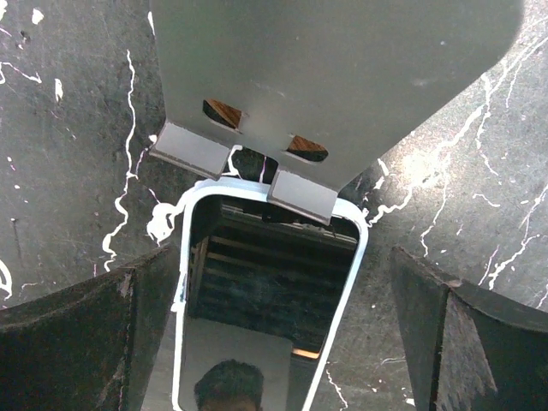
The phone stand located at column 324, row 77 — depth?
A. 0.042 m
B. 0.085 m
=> B
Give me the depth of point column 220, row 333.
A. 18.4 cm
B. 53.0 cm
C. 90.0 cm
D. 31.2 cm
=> A
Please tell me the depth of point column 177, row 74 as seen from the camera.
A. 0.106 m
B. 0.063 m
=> A
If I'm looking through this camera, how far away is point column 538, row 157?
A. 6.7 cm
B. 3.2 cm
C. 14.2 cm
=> C
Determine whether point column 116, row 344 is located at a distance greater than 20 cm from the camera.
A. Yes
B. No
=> B
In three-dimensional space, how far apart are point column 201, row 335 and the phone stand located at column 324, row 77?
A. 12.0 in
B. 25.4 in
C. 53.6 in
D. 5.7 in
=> D
